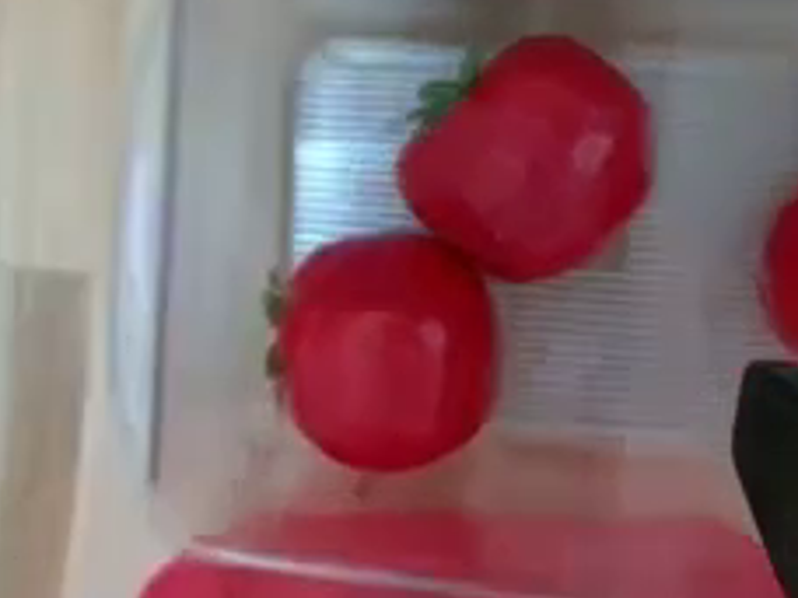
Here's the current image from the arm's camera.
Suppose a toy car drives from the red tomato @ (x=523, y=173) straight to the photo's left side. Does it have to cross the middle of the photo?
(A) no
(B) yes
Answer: B
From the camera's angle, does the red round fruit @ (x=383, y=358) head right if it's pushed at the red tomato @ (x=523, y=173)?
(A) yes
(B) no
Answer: A
